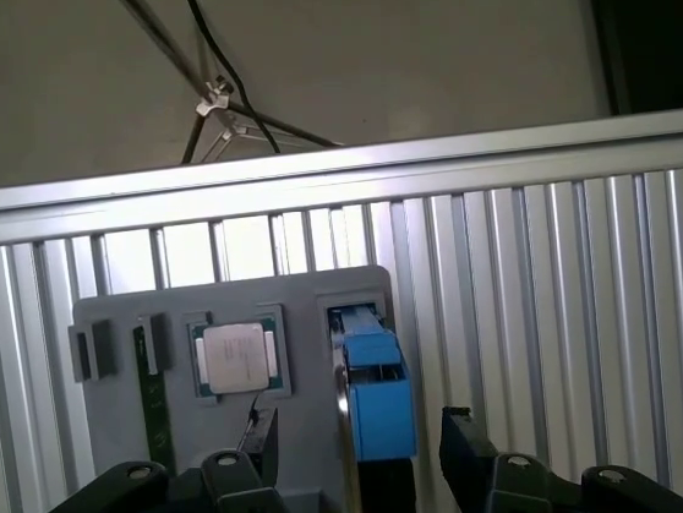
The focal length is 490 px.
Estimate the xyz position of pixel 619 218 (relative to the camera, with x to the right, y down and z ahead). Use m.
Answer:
(0.191, -0.026, 0.340)

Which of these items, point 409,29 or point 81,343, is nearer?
point 81,343

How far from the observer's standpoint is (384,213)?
1.089ft

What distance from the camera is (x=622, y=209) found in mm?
340

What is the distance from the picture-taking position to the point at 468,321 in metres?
0.33

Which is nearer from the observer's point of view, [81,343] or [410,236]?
[81,343]

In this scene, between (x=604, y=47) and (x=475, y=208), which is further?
(x=604, y=47)

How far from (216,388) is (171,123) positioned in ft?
3.21

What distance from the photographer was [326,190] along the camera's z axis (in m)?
0.33

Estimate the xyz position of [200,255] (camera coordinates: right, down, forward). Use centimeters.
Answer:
(-9.5, -0.1, 32.3)

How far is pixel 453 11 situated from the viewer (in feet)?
3.84

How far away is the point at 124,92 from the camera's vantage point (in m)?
1.14

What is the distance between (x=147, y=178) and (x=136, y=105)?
0.93 m

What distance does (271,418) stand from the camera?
14.3cm

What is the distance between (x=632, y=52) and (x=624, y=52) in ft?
0.06

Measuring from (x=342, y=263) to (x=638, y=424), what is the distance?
23.1cm

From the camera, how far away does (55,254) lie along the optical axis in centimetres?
31.7

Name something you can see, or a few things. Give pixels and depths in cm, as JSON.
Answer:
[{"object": "green memory stick", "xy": [153, 394], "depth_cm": 29.4}, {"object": "small white-silver chip", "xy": [238, 358], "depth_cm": 30.2}, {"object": "disk", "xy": [380, 408], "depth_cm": 16.3}]
